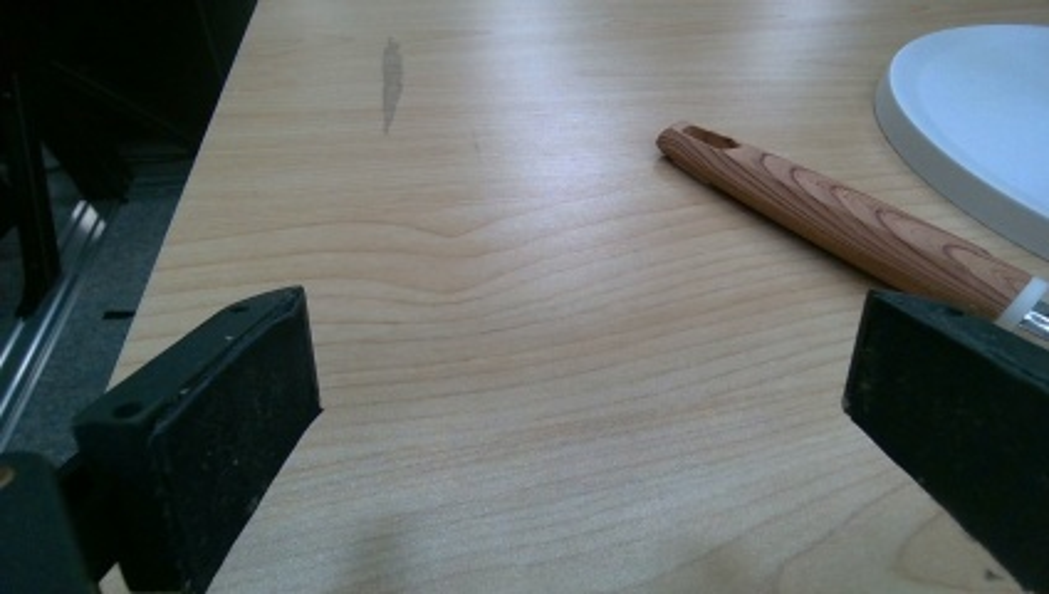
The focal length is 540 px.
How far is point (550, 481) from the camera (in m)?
0.120
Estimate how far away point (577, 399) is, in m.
0.134
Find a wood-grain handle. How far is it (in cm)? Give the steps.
Pixel: (924, 261)
Edge pixels: (658, 138), (1011, 301)
Size in the image = sqrt((1011 - 658)^2 + (301 - 138)^2) = 389 px
True size: about 11.6 cm
Depth = focal length * true size / size in the image = 540 * 11.6 / 389 = 16.1 cm
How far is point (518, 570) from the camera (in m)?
0.108
